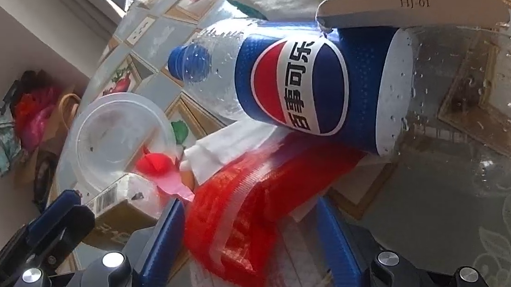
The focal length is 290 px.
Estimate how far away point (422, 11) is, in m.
0.069
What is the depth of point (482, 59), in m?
0.126
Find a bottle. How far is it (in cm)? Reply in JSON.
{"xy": [343, 85], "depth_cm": 10.6}
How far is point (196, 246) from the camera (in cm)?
13.2
